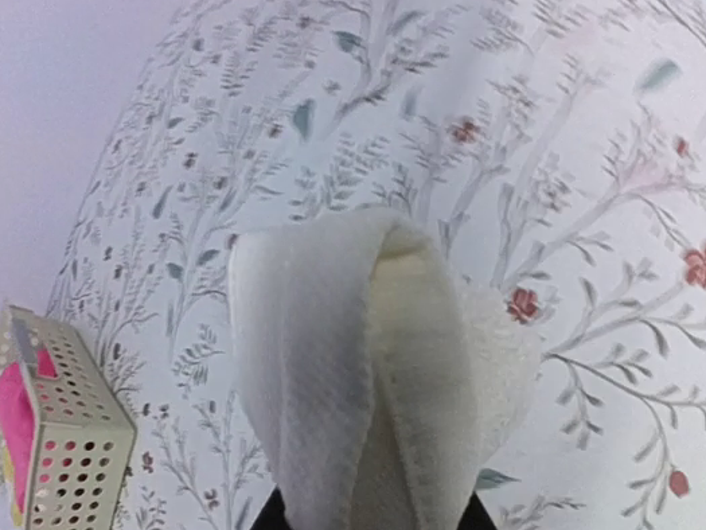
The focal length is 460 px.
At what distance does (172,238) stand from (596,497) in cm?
31.8

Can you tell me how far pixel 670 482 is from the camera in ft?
0.39

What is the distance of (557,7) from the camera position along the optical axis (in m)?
0.19

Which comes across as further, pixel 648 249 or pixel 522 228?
pixel 522 228

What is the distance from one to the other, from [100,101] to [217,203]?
1.007 feet

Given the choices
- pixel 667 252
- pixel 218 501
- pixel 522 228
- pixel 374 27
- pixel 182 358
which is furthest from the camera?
pixel 182 358

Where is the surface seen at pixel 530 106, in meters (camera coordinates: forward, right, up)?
(0.188, 0.080, 0.071)

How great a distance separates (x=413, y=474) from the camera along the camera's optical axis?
2.64 inches

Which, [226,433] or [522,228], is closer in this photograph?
[522,228]

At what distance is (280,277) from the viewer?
0.07 metres

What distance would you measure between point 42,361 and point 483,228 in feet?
1.13

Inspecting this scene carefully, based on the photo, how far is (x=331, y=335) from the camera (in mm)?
66

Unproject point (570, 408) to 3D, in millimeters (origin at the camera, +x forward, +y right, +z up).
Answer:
(149, 79, -53)

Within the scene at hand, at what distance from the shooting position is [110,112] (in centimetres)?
48.6

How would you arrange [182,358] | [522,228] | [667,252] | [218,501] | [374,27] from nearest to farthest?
[667,252], [522,228], [218,501], [374,27], [182,358]

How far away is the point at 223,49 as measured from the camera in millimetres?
375

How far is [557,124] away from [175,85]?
378mm

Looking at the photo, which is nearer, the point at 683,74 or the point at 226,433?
the point at 683,74

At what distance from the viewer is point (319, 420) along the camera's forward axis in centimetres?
6.8

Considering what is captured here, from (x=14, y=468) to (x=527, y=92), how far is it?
48.7cm

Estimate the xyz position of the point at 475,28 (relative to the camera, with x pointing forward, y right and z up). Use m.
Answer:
(0.217, 0.065, 0.126)

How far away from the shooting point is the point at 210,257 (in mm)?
297

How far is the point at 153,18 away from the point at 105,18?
0.211 ft
